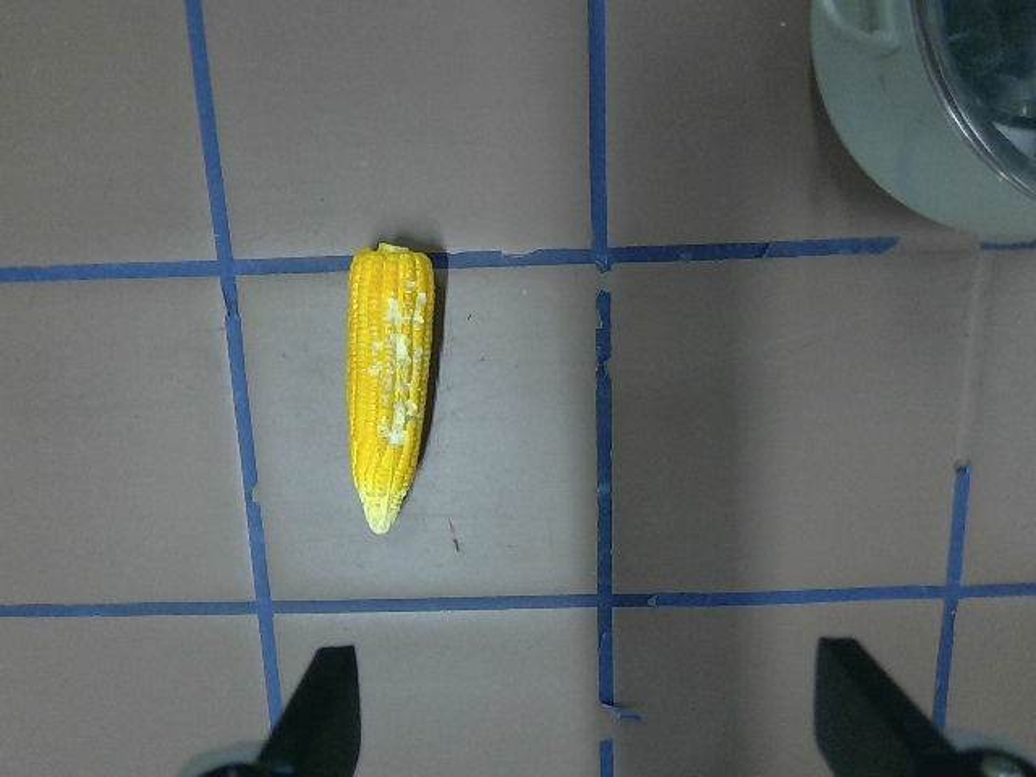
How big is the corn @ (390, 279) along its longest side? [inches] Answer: Roughly 6.8 in
